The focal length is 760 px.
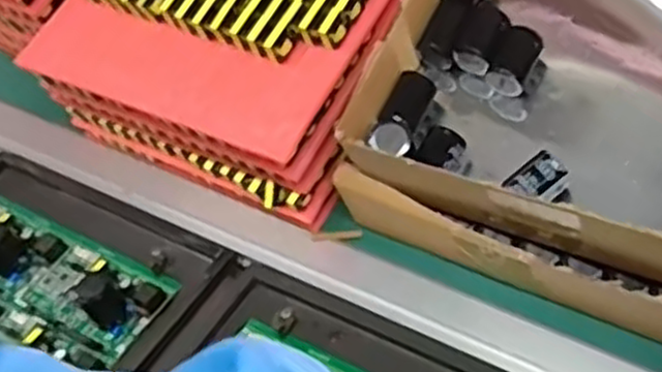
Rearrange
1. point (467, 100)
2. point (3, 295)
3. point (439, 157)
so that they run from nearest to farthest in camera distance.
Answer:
point (439, 157), point (467, 100), point (3, 295)

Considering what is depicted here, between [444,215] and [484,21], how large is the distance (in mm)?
153

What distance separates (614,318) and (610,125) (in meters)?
0.15

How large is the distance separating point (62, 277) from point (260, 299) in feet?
0.56

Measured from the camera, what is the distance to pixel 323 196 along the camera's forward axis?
620 mm

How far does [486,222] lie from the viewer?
525mm

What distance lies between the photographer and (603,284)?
0.48 metres

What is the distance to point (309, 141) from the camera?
0.57 metres

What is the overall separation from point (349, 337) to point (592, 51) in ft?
0.93

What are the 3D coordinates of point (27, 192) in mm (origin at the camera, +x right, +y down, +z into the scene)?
(-274, 8, 733)

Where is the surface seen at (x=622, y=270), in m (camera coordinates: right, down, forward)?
(0.192, 0.055, 0.484)

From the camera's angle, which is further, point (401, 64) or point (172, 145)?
point (172, 145)

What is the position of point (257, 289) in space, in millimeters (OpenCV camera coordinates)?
(-58, 82, 607)

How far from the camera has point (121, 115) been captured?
0.66 meters

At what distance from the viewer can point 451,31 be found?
583 mm

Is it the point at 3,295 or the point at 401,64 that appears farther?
the point at 3,295

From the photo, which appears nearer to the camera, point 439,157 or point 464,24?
point 439,157

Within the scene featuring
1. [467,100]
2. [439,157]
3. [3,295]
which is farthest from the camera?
[3,295]

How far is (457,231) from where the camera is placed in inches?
20.67

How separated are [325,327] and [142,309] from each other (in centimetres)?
14.3

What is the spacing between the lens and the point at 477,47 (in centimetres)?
55.8

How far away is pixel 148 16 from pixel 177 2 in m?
0.03

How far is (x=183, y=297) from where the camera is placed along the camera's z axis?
0.61m
